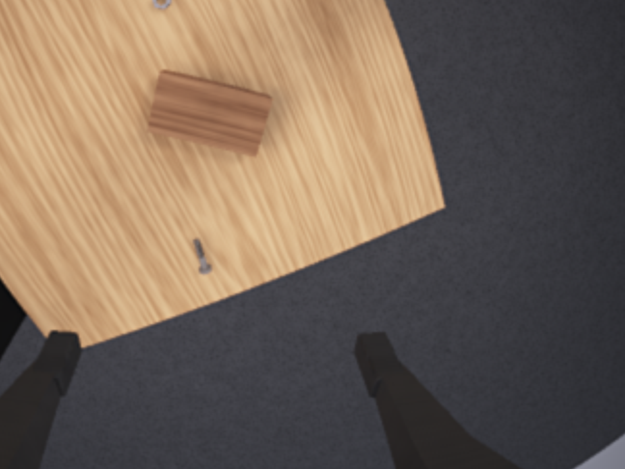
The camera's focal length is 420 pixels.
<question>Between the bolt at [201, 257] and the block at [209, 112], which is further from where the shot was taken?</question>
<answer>the bolt</answer>
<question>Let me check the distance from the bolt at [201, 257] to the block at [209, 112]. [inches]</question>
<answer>6.5 in</answer>
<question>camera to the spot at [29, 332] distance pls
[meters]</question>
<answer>1.489 m</answer>
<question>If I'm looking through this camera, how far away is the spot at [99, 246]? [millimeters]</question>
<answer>428 mm</answer>
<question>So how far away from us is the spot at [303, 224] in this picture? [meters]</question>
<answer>0.466 m</answer>
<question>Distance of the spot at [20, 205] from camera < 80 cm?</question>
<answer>yes</answer>
